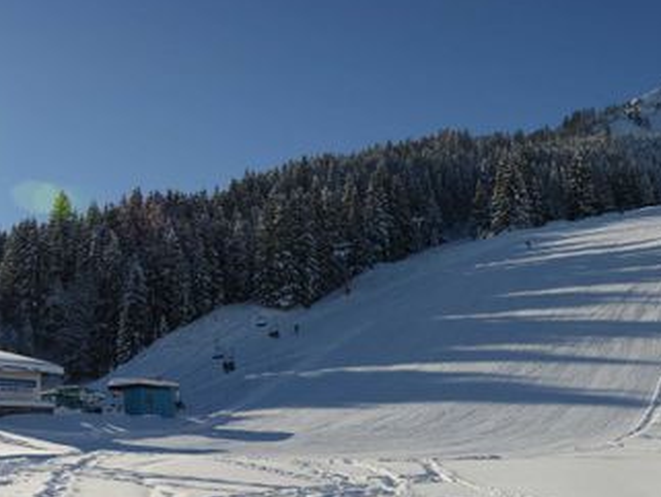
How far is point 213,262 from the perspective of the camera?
71432 millimetres

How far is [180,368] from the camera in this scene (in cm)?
5454

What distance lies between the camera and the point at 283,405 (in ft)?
122

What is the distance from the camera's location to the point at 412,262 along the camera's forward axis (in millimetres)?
73546

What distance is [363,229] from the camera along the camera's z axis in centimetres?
7329

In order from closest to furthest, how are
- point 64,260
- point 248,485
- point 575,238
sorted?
point 248,485 < point 575,238 < point 64,260

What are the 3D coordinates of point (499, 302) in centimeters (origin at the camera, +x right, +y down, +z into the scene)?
(1181, 377, 5053)

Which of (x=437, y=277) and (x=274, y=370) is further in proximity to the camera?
(x=437, y=277)

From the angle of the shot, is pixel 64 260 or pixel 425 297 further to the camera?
pixel 64 260

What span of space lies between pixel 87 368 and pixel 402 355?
39.6 meters

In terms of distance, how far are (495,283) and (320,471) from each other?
129ft

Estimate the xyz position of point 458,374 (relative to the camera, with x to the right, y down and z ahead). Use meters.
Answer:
(6.69, 6.57, 37.83)

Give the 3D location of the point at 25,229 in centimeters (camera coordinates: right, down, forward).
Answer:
(-3169, -185, 7902)

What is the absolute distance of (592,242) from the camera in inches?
2479

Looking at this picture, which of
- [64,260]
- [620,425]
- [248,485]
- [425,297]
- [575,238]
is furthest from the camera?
[64,260]

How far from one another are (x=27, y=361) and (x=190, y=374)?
13990 millimetres

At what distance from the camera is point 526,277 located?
55.2 meters

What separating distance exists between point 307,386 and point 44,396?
50.4 ft

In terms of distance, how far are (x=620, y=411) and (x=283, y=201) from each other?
148 ft

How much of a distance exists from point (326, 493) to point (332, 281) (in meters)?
55.9

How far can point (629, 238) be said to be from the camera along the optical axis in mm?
62450

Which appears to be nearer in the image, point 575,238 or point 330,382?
point 330,382

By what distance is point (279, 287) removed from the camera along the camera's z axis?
65974 mm
